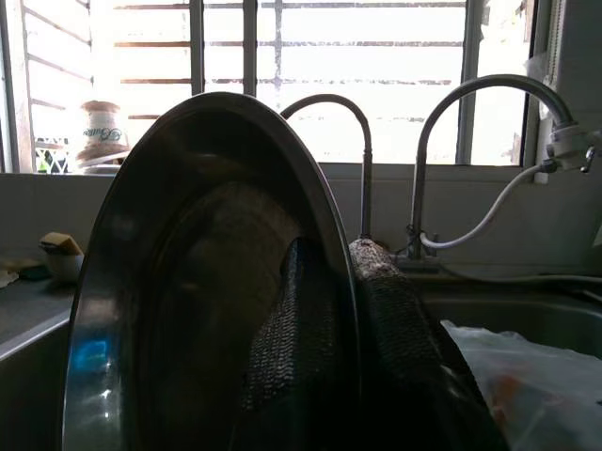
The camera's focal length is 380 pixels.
The surface at (154,40) has a depth from the camera of 0.84 m.
In this image, the surface at (172,76) is behind the surface at (213,128) by roughly 0.70 m.
The extra depth of the surface at (68,27) over the surface at (166,407) is 0.67 m.
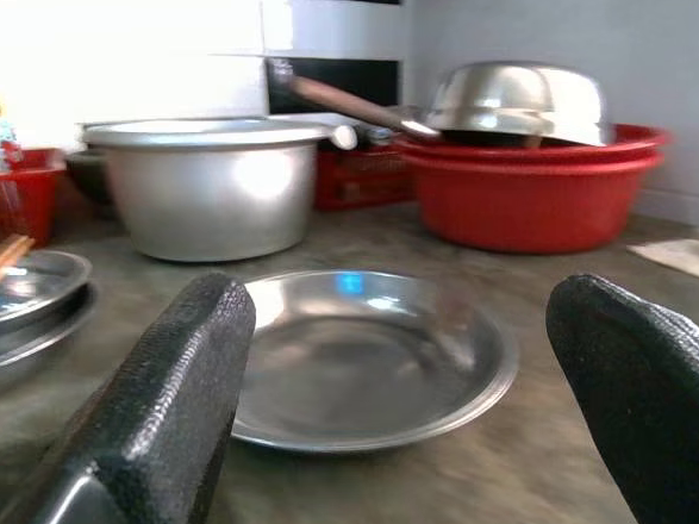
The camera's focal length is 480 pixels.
The plate at (367,354) has a depth from the camera of 0.30 m.
In this image, the surface at (509,70) is behind the surface at (542,434) by roughly 0.24 m.
The extra depth of the surface at (372,242) over the surface at (668,294) is 0.15 m.
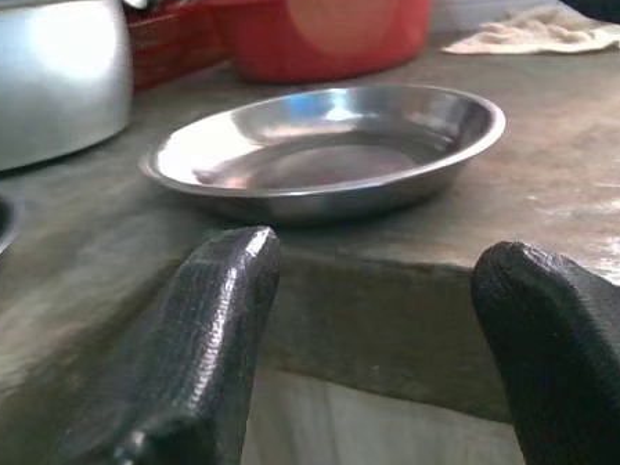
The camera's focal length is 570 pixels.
The plate at (328,148) has a depth from the camera of 0.35 m.
In this image, the surface at (482,420) is behind the surface at (222,320) by roughly 0.19 m.
